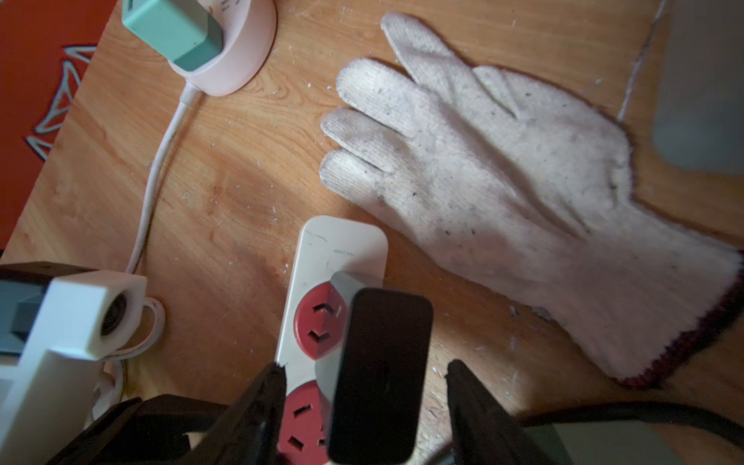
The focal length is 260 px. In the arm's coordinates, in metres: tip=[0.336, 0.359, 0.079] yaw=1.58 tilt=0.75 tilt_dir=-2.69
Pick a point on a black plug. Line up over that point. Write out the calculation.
Black plug: at (379, 375)
Where the gripper would land: (366, 375)
Gap right in the picture ≈ 0.012 m
Gap up in the picture ≈ 0.007 m
Picture right, in the arm's axes = (cos(yaw), sin(yaw)) = (cos(1.58), sin(1.58)) = (-0.009, 1.000)
Picture up, in the arm's axes = (-sin(yaw), cos(yaw)) = (-1.000, -0.009)
Move = gap right × picture right + gap up × picture up = 0.012 × (-0.009, 1.000) + 0.007 × (-1.000, -0.009) = (-0.007, 0.012) m
New position = tip + move = (0.336, 0.359) + (-0.007, 0.012) = (0.329, 0.371) m
Distance to move = √((-0.007)² + 0.012²) = 0.014 m
Lined up before moving (within 0.02 m)? 0.014 < 0.02, so yes
